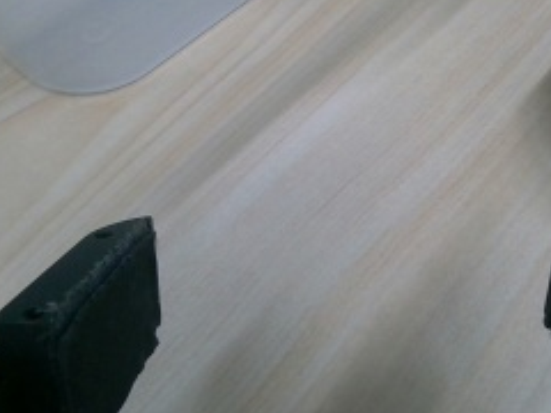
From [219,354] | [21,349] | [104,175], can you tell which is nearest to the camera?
[21,349]

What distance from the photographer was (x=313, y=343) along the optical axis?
0.429ft

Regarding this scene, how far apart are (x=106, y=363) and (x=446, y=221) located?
0.105 metres

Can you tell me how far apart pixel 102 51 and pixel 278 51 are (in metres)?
0.062

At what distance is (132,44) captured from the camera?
180 mm

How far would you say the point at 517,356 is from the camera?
127 millimetres

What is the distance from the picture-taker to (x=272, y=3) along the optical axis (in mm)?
189

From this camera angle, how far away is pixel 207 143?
0.526ft

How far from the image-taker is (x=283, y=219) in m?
0.147

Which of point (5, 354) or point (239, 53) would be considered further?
point (239, 53)

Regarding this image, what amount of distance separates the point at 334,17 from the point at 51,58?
0.331 feet

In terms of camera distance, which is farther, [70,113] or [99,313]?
[70,113]

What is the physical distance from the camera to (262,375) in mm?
127

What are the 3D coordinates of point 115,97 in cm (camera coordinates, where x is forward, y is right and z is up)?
(17.0, -5.3, 3.6)

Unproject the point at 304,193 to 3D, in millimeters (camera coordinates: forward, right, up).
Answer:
(151, 9, 4)

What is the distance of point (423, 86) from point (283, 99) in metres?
0.049

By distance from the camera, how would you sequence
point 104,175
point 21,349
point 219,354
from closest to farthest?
point 21,349, point 219,354, point 104,175

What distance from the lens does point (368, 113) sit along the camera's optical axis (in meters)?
0.164

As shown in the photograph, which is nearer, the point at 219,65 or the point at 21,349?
the point at 21,349

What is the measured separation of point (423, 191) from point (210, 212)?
6.5 centimetres

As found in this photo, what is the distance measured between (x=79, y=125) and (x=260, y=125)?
0.058 meters

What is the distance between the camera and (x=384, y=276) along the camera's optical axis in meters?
0.138

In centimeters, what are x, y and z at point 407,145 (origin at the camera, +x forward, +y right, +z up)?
(15.8, 4.3, 2.0)
